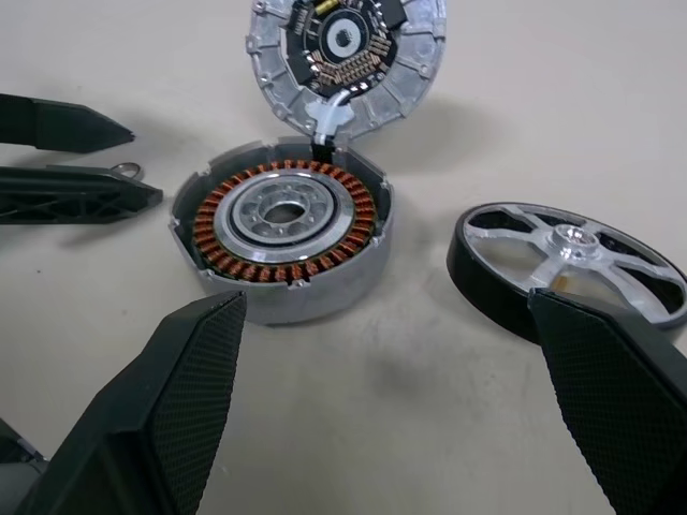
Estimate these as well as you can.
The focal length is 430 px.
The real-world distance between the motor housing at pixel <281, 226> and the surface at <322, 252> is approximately 21 millimetres.
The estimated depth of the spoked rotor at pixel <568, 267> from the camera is 146 millimetres.
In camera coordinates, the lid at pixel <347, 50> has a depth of 192 millimetres.
